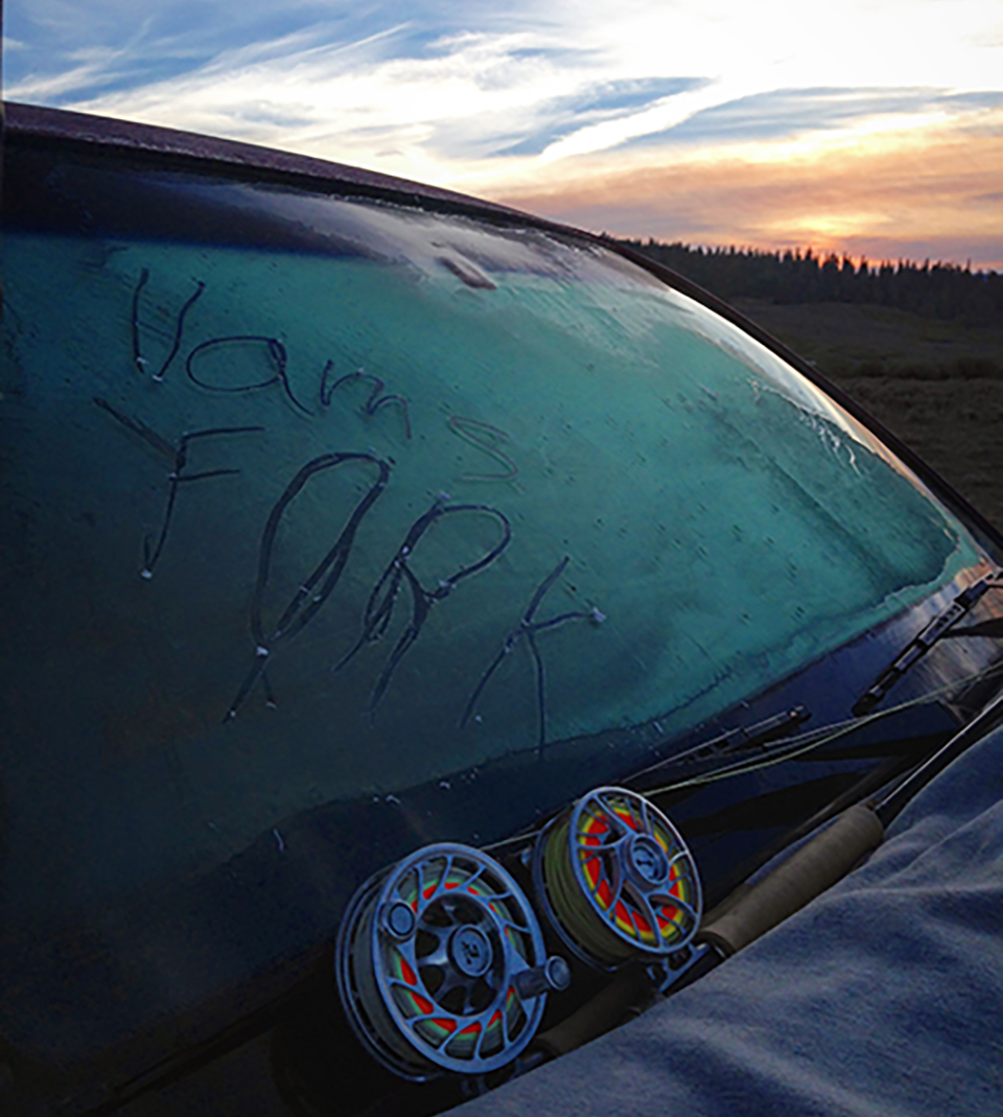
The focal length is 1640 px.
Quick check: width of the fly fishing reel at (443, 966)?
10.0cm
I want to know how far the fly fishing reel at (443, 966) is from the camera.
71.9cm
